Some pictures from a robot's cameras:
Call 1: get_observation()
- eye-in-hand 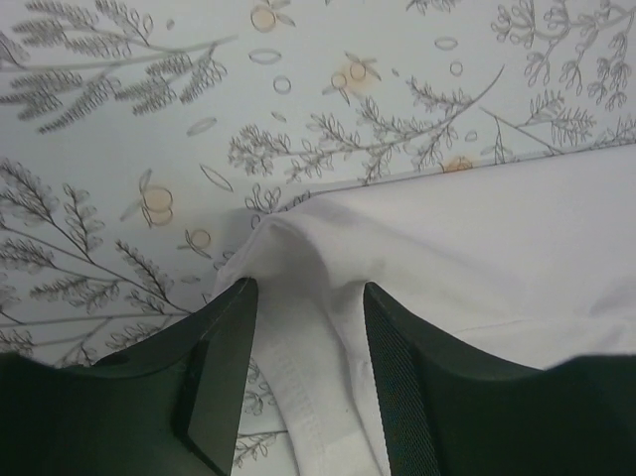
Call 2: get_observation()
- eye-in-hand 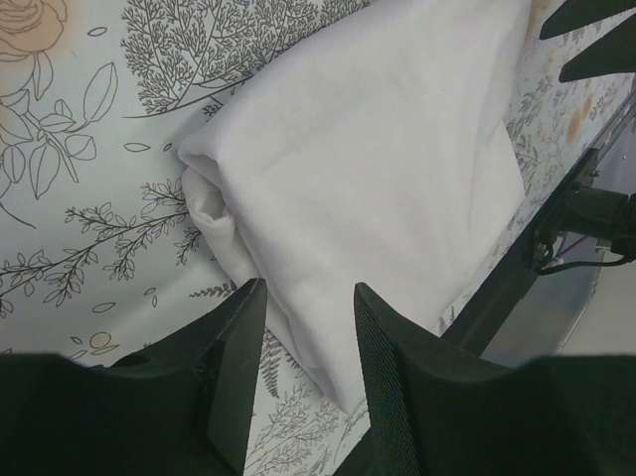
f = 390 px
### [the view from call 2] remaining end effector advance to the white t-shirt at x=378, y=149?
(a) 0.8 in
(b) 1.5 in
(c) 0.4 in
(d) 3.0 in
(d)

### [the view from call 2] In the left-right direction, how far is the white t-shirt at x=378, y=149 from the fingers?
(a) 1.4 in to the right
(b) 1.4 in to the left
(a)

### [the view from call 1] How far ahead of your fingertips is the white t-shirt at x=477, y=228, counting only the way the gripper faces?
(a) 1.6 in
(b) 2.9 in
(a)

